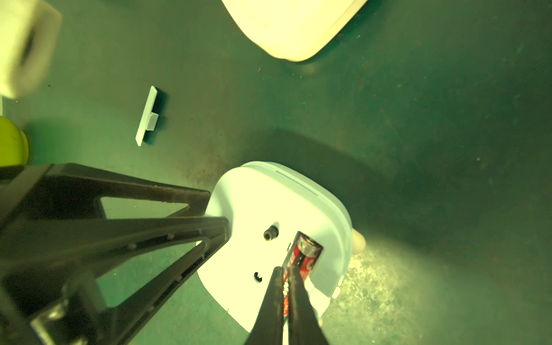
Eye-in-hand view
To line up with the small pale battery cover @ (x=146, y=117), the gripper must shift left.
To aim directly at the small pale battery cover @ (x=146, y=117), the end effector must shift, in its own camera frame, up.
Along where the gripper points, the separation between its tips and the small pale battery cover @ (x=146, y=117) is thirteen centimetres.
